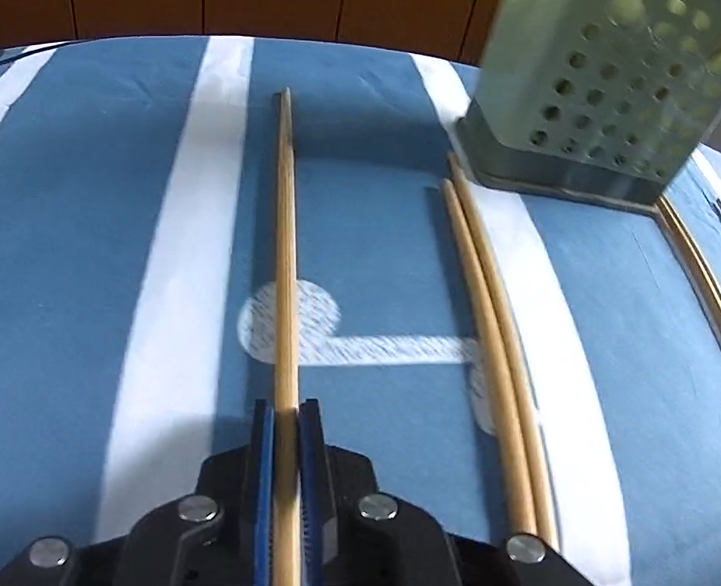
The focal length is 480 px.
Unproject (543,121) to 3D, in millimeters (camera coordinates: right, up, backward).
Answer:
(84, 76, -195)

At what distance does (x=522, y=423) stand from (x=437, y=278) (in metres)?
0.062

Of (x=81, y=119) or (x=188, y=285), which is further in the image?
(x=81, y=119)

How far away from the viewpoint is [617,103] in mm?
187

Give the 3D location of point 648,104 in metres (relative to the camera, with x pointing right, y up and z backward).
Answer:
(0.141, 0.088, -0.186)

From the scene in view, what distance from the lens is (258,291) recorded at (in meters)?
0.156

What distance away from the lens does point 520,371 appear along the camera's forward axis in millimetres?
155

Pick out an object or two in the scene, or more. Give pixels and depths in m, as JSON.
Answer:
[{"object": "perforated green plastic holder", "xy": [610, 102], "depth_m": 0.186}, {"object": "wooden chopstick", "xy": [283, 257], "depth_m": 0.161}]

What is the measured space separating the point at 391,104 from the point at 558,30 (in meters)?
0.113

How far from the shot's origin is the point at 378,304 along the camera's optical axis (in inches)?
6.44

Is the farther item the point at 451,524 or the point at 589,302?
the point at 589,302

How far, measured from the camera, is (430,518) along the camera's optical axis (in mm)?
76

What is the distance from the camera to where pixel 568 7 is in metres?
0.148

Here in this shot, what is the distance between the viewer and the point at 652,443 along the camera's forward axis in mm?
152

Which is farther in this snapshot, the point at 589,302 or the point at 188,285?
the point at 589,302

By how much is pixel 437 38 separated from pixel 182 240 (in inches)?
54.10

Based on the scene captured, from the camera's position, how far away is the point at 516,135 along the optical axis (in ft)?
0.662

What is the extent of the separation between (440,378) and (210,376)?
72 millimetres
